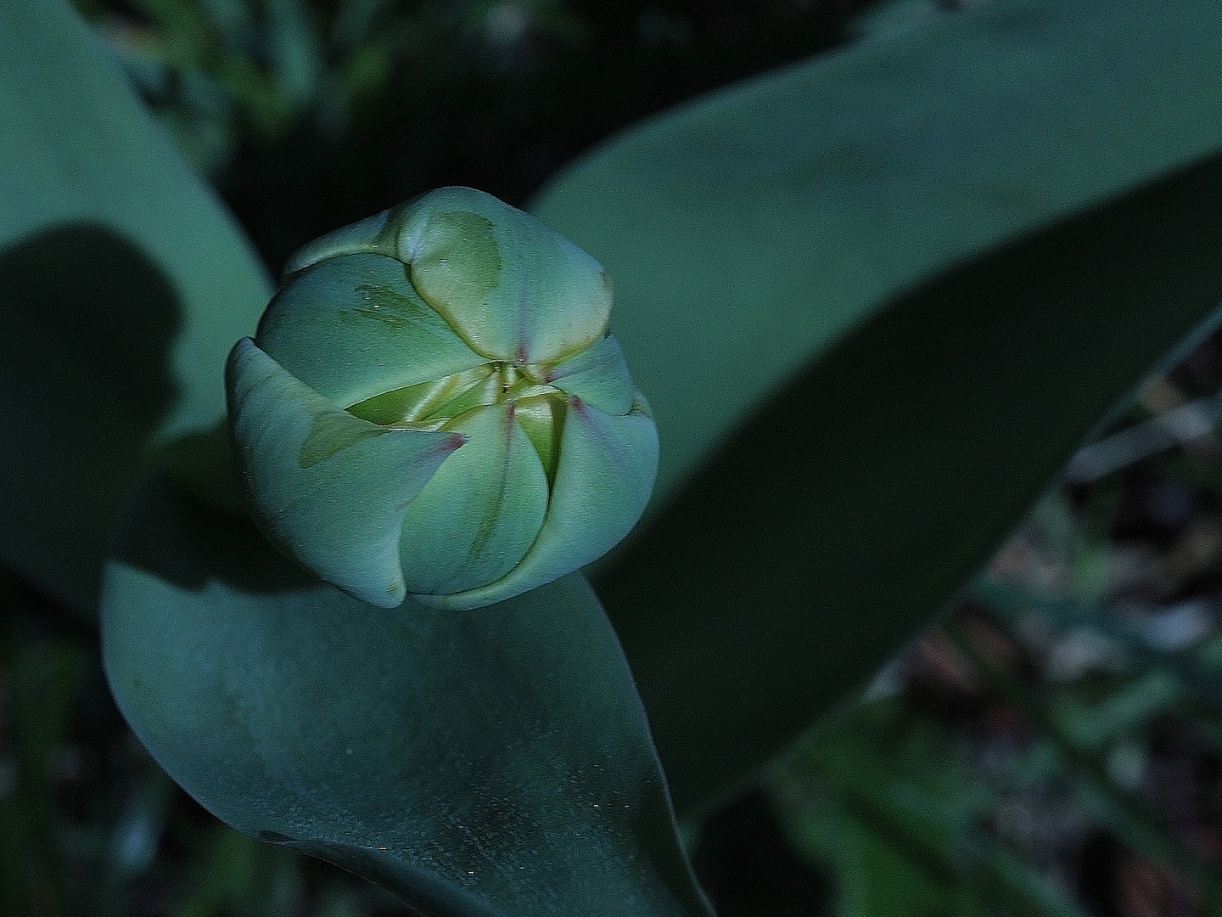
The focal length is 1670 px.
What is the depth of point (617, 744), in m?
0.131
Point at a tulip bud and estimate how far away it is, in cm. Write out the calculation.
Location: (441, 407)
Endpoints: (260, 324), (647, 497)
Size in the image = √((647 - 260)² + (497 - 324)²) = 424 px
Actual size ≈ 3.2 cm
Distance = focal length × actual size / size in the image = 1670 × 3.2 / 424 = 12.6 cm
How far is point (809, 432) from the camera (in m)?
0.179
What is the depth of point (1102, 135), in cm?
17.2
